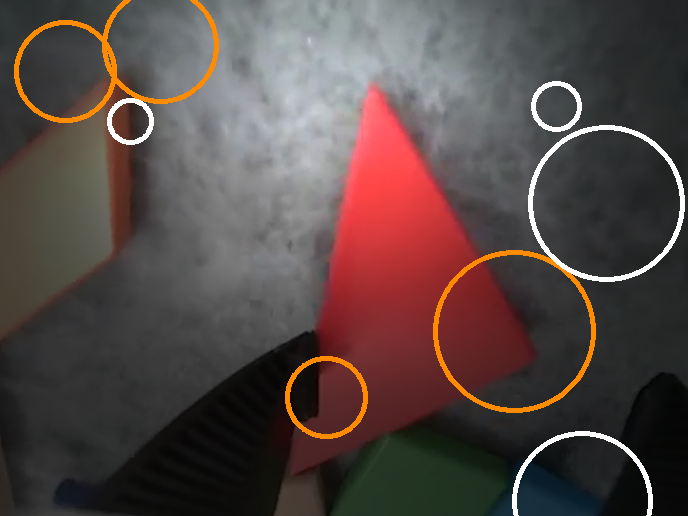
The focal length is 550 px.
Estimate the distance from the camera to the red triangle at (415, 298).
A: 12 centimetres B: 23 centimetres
A

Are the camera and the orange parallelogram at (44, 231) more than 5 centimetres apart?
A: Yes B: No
A

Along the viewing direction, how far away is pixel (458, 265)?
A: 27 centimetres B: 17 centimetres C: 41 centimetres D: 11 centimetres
D

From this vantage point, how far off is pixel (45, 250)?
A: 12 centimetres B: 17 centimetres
A

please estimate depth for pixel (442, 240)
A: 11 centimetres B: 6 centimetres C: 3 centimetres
A

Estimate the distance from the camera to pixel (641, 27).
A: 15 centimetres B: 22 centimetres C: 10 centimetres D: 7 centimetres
C

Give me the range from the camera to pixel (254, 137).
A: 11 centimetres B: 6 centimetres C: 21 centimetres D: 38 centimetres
A

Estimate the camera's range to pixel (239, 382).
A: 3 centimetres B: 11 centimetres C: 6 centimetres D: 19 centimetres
B

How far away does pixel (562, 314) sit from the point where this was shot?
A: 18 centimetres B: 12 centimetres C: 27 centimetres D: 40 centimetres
B

